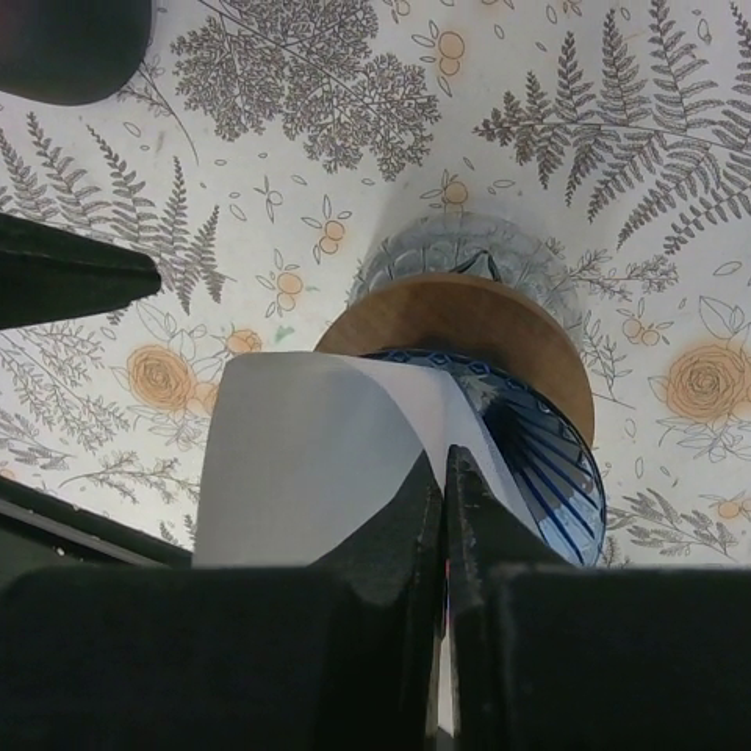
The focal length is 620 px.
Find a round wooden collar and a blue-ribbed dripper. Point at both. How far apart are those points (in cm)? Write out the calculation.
Round wooden collar: at (460, 332), depth ≈ 19.2 cm
Blue-ribbed dripper: at (546, 457), depth ≈ 17.5 cm
Gap across the image ≈ 4.4 cm
Depth gap = 19.2 - 17.5 = 1.7 cm
Straight-line distance = √(gap across the image² + depth gap²) = √(4.4² + 1.7²) = 4.7 cm
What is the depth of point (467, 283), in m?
0.186
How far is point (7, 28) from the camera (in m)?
0.209
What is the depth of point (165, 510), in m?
0.377
